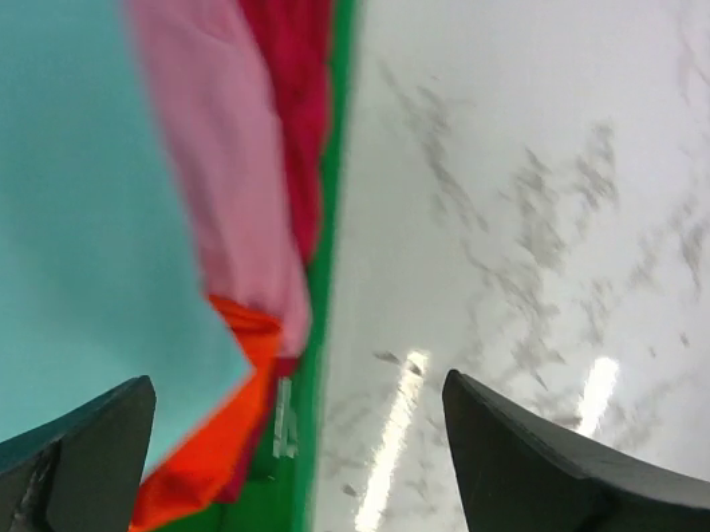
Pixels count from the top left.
Query: If I wanted my jaws lined up with the green basket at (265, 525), how far would I slide sideways? (in centimetres)
Result: 1.9 cm to the left
Query: What is the depth gap between the gripper fingertips and the green basket, along the approach direction only? (in centimetres)
Result: 1.9 cm
